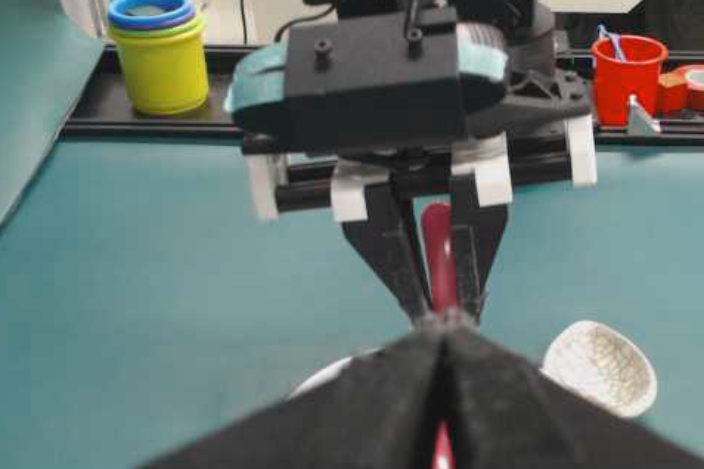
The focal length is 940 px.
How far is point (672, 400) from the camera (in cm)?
52.3
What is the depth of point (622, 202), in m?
0.687
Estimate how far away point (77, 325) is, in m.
0.568
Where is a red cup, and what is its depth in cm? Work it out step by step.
Pixel: (629, 75)
Opposite edges: (592, 76), (657, 89)
Span in pixels = √((657 - 592)² + (89 - 76)²) = 66 px
Actual span ≈ 5.6 cm
Depth = focal length · actual span / span in pixels = 940 · 5.6 / 66 = 79.8 cm
